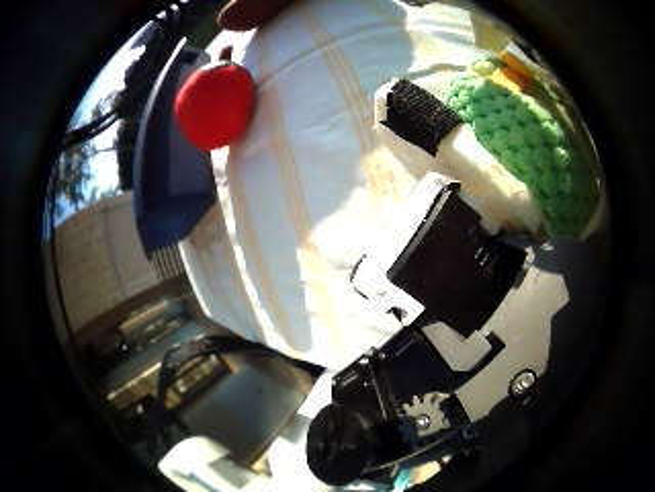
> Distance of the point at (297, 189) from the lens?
0.110 m from the camera.
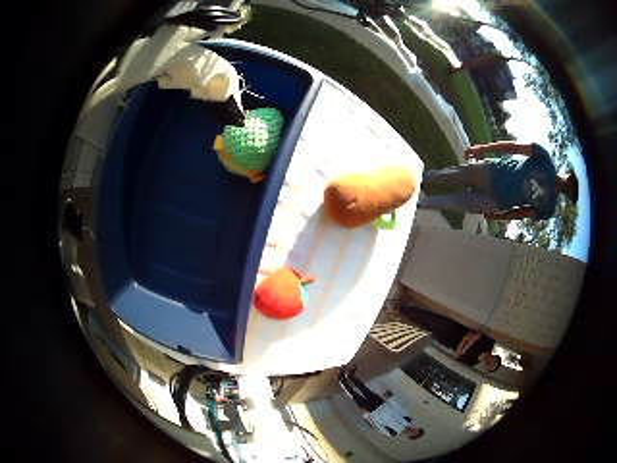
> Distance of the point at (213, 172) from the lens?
0.174 m from the camera.
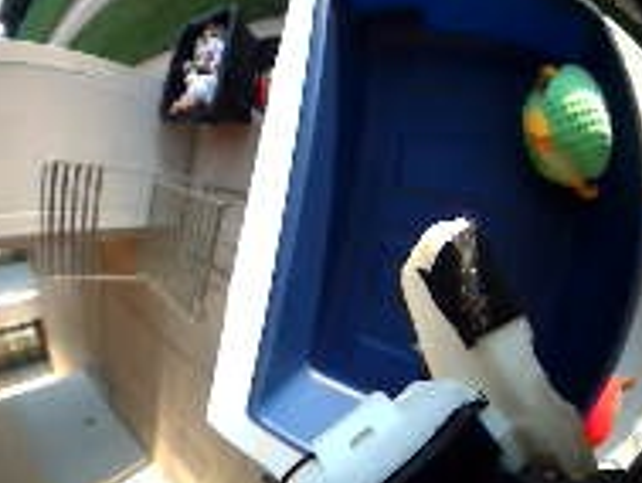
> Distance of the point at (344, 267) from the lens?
0.249 m from the camera.
